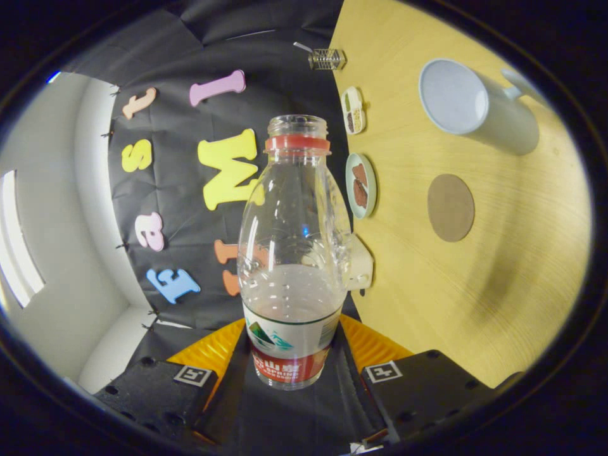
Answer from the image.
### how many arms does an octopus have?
eight arms

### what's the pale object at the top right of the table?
a mug

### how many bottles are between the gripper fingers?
just one

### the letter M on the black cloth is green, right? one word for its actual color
Yellow

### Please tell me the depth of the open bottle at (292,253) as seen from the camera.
8.7 cm

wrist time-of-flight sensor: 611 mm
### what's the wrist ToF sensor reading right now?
The wrist time-of-flight sensor reads 611 mm.

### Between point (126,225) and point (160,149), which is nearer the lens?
Point (160,149)

